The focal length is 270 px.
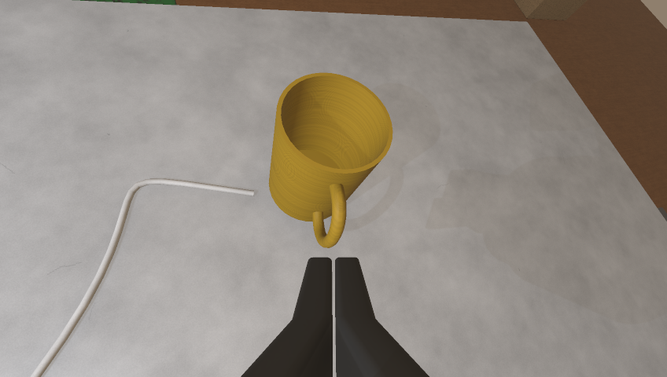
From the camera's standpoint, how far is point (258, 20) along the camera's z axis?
0.361 m

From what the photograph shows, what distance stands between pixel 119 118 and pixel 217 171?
10.5cm

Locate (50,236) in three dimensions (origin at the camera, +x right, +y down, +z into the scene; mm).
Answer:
(-222, 38, 214)

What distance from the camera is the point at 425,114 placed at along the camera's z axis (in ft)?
1.224

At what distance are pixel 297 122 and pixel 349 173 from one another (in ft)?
0.310

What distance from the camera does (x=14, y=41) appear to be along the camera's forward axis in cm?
26.7

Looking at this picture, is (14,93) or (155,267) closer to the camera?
(155,267)

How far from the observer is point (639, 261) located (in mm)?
370

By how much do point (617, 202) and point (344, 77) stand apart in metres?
0.470

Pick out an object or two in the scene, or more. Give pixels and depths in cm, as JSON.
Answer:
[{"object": "mug", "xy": [329, 138], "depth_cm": 27.5}]

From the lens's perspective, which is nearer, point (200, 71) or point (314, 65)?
point (200, 71)

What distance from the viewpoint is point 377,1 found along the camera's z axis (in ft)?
5.839

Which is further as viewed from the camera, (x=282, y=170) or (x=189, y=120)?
(x=189, y=120)

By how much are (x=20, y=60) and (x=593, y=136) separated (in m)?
0.756

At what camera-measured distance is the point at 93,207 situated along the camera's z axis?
229 millimetres

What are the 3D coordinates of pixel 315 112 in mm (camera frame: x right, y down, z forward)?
(-16, -67, 240)

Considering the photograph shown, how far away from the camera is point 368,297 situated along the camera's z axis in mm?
74

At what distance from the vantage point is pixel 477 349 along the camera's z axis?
0.874ft
